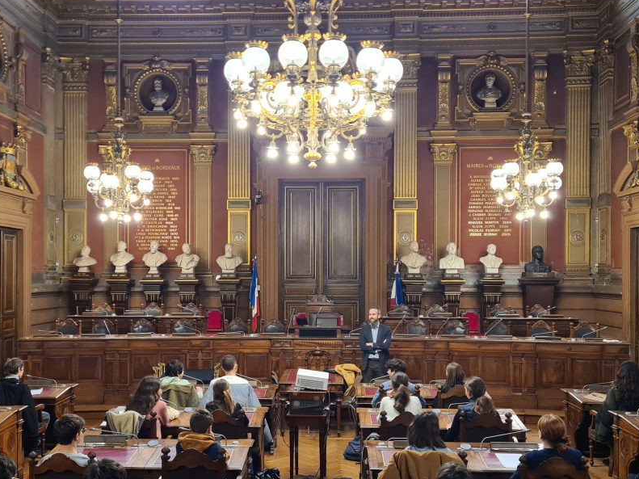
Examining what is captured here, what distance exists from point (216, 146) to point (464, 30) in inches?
202

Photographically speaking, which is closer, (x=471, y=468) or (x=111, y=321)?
(x=471, y=468)

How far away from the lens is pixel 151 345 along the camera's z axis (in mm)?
9993

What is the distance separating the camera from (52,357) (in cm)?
987

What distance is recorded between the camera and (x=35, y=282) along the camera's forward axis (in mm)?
12412

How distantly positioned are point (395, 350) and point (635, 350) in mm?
4005

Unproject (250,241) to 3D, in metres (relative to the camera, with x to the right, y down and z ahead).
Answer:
(-1.31, 0.05, 13.58)

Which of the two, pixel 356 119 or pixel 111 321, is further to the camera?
pixel 111 321

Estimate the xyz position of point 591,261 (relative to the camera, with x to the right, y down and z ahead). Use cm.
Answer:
(499, 41, 1320)

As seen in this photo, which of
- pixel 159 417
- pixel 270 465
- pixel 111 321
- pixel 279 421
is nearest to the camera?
pixel 159 417

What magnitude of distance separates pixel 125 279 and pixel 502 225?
7.16 m

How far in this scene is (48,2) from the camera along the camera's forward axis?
43.2 feet

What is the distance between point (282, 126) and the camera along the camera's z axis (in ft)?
25.9

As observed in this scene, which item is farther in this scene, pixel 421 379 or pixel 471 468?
pixel 421 379

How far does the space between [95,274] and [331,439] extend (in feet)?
22.6

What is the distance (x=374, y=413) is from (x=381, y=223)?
7673 mm

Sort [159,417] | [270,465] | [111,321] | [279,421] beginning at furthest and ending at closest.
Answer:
[111,321] > [279,421] > [270,465] > [159,417]

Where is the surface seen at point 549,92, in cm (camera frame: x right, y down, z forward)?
(431, -274, 1370)

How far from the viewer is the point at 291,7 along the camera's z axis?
8.04 m

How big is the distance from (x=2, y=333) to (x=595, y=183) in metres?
10.6

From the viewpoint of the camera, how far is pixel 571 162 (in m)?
13.5

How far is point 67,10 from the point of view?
44.8ft

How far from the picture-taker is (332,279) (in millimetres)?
13947
